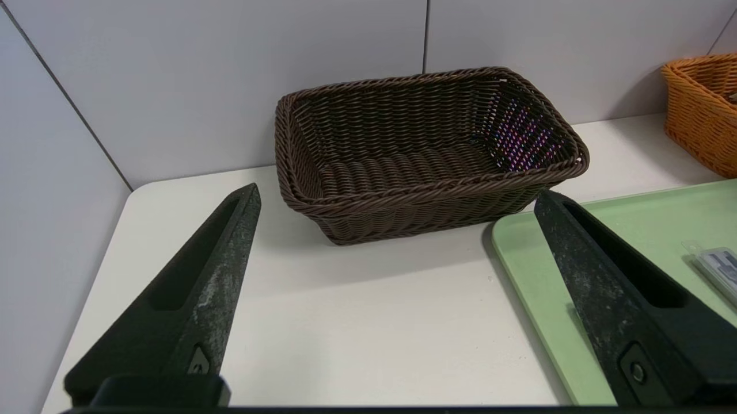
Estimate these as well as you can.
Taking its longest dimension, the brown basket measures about 29.9 cm.
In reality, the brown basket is 19.1 cm wide.
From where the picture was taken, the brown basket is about 37.2 cm away.
